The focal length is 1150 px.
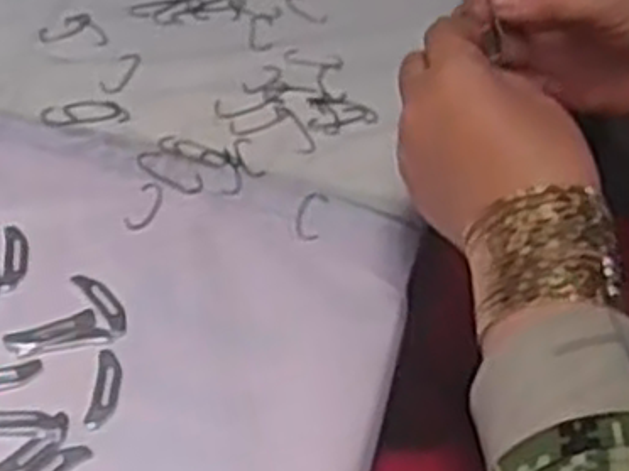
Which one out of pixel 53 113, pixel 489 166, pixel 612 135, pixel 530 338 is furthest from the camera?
pixel 612 135

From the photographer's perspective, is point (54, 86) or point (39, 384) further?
point (54, 86)

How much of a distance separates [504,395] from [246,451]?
0.128m

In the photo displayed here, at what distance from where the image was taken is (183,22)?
73.4 cm

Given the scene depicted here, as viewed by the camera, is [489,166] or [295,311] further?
[295,311]

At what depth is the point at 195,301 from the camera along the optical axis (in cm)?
56.2

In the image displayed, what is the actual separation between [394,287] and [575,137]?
5.34 inches

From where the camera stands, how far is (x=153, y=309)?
555 mm

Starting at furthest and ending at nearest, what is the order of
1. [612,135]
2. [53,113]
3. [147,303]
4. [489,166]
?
1. [612,135]
2. [53,113]
3. [147,303]
4. [489,166]

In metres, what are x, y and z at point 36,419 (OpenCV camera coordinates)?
(-0.123, 0.081, 0.500)

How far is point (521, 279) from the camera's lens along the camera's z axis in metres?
0.445

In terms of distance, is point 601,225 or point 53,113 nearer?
point 601,225

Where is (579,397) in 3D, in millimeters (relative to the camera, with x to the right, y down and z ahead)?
(93, 57, 408)

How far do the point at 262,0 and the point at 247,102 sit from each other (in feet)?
0.369

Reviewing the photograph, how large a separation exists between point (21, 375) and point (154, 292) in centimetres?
7.9

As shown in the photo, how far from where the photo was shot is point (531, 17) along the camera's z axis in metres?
0.552

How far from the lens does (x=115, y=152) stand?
63.5 cm

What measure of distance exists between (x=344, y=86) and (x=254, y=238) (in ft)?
0.481

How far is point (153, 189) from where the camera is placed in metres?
0.615

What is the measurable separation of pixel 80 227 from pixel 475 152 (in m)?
0.221

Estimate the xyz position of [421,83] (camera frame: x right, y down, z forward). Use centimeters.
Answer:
(4.6, -6.5, 49.6)

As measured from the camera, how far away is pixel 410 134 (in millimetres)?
500

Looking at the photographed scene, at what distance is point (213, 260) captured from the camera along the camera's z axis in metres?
0.582
